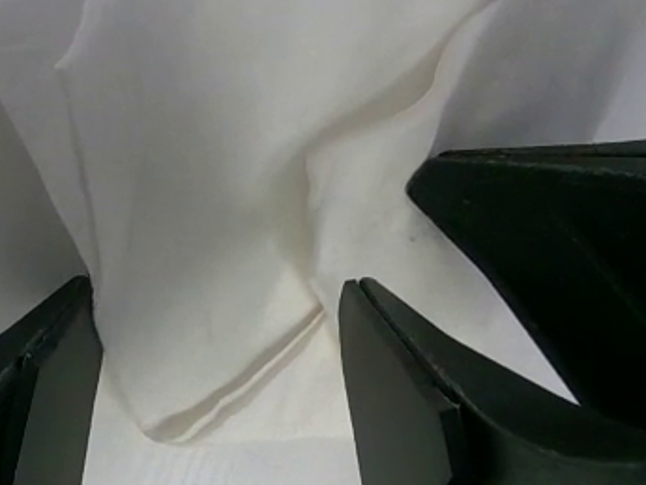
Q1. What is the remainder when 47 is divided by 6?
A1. The remainder is 5

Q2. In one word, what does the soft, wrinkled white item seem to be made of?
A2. Fabric

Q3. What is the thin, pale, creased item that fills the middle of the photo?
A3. It looks like a piece of white cloth or a napkin with folds in it.

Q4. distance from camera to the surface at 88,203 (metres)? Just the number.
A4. 0.137

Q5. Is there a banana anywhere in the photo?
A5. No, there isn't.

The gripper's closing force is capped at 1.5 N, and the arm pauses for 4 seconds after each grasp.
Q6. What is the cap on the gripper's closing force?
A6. 1.5 N

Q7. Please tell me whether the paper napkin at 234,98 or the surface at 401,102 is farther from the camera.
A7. surface at 401,102

